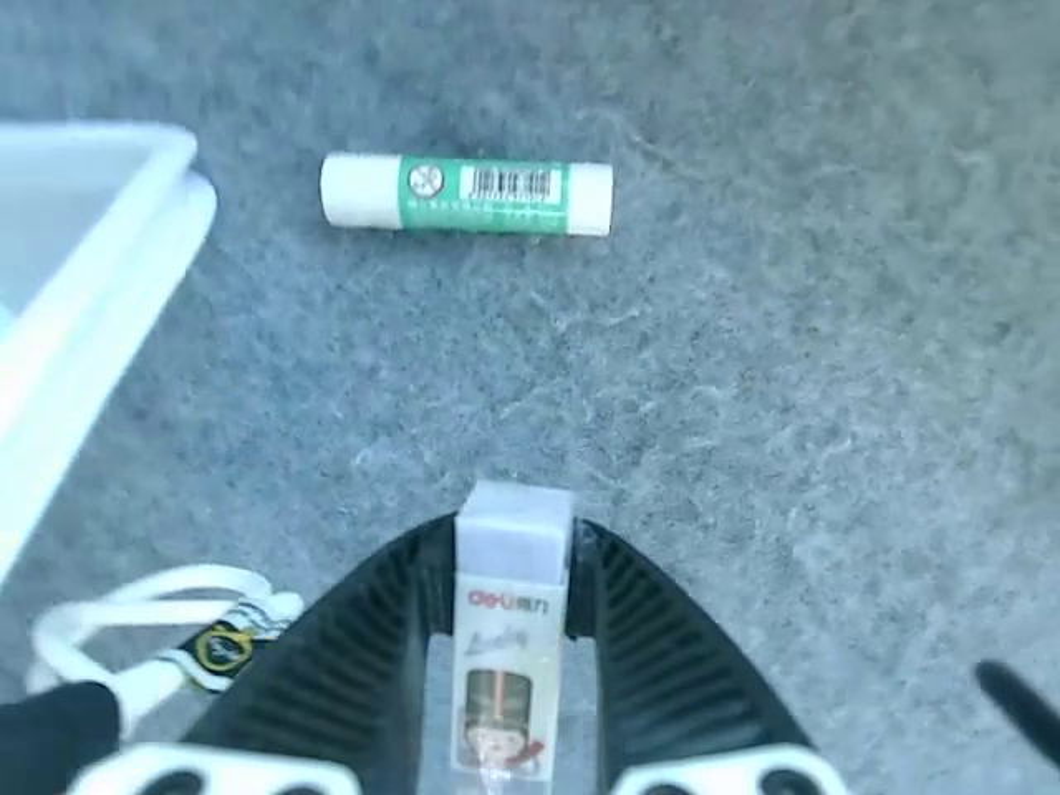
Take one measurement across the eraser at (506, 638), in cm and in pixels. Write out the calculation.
Physical size ~ 1.7 cm
Endpoints: (455, 637), (562, 640)
Size in the image = sqrt((562 - 455)**2 + (640 - 637)**2) = 107 px
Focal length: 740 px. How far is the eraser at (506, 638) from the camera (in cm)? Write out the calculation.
Depth = focal length * physical size / size in the image = 740 * 1.7 / 107 = 11.8 cm
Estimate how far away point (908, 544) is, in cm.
23.3
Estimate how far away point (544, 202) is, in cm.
20.9
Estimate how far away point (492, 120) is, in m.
0.22
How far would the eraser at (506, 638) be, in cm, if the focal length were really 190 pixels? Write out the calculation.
Depth = focal length * physical size / size in the image = 190 * 1.7 / 107 = 3.0 cm
